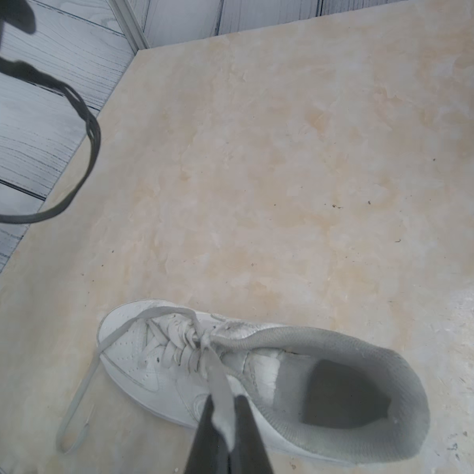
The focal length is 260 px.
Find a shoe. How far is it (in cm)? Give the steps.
Location: (166, 344)
Opposite edges: (98, 355), (429, 412)
Apparent span = √((429 − 98)² + (412 − 355)²) = 336 px
Physical span ≈ 25.3 cm
Depth = focal length × physical span ÷ apparent span = 260 × 25.3 ÷ 336 = 19.6 cm
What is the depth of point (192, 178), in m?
0.389
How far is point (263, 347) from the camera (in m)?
0.181
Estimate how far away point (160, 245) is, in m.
0.352
